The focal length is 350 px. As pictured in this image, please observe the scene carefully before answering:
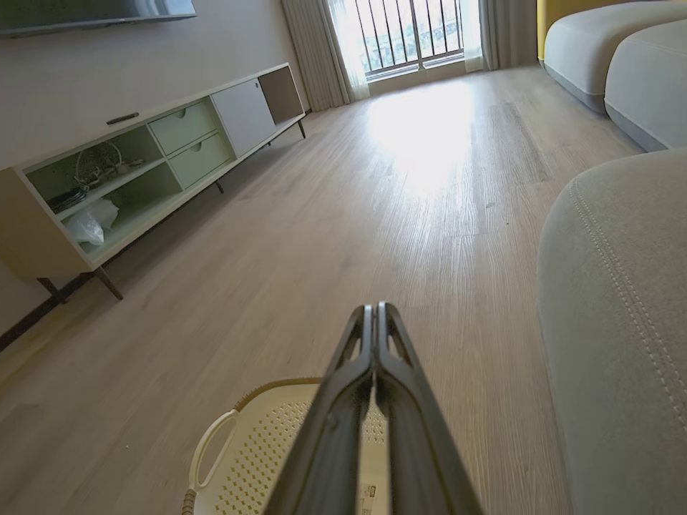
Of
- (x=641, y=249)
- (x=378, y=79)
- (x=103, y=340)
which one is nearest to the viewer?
(x=641, y=249)

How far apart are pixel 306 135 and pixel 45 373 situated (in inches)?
85.49

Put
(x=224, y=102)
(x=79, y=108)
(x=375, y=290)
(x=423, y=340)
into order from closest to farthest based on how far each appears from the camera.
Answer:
(x=423, y=340)
(x=375, y=290)
(x=79, y=108)
(x=224, y=102)

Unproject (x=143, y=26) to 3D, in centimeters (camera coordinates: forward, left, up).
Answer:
(185.6, 101.8, 118.1)

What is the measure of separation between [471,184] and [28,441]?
4.749 feet

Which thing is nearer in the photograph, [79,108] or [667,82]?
[667,82]

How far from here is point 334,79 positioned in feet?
11.110

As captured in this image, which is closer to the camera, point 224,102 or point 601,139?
point 601,139

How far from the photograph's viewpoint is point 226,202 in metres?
1.939

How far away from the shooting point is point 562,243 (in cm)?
39.7

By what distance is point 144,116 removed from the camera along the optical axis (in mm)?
1415

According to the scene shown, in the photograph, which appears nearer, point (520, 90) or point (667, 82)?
point (667, 82)

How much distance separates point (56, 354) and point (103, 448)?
0.555 m

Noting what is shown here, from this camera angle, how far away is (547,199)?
102.7cm

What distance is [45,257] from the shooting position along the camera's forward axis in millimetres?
1204

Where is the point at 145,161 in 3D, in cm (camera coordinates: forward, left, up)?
(150.7, 80.3, 39.1)

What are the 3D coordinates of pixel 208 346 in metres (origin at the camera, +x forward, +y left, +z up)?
(0.948, 0.345, -0.231)

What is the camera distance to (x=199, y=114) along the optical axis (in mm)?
1694

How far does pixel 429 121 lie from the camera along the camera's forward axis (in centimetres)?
215.9

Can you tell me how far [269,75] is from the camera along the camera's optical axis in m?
2.257

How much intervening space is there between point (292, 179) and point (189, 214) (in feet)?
1.866

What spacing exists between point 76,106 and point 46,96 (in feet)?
0.377

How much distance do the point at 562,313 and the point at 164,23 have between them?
2.411 metres
